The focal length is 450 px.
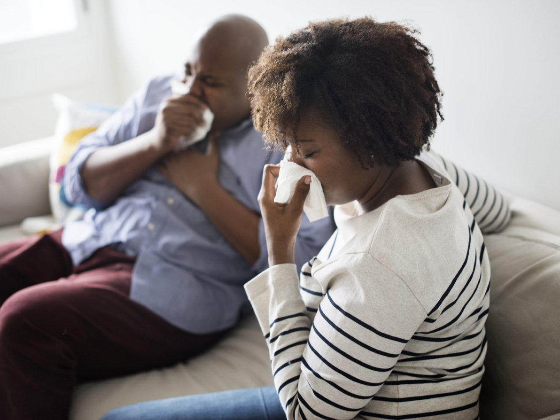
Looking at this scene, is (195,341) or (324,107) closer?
(324,107)

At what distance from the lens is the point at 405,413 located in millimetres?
750

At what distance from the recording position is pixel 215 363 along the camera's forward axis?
1223 mm

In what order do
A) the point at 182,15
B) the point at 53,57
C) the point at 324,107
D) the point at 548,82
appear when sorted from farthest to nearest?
the point at 53,57 → the point at 182,15 → the point at 548,82 → the point at 324,107

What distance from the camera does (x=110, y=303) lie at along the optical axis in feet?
3.85

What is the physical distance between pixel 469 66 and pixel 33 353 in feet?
4.12

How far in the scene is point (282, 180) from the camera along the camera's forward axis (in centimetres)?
80

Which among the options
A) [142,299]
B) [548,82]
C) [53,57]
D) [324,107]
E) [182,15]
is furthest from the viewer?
[53,57]

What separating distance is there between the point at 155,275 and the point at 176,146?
381mm

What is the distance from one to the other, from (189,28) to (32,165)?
97 cm

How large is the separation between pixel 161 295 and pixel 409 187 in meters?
0.77

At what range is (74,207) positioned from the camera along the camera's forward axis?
1713mm

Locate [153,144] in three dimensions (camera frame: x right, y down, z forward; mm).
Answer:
(-376, -195, 1344)

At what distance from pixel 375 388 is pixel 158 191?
0.94 metres

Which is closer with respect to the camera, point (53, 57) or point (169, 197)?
point (169, 197)

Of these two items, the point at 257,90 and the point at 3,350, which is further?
the point at 3,350

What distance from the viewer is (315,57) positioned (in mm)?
702

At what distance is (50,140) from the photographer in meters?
1.97

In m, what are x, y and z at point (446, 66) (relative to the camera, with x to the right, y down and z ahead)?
(0.44, -0.38, 1.22)

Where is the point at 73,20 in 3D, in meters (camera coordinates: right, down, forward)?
(-1.26, -1.15, 2.73)

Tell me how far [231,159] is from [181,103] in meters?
0.22

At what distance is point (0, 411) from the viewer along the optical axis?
993 millimetres

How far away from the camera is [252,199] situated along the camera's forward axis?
132cm
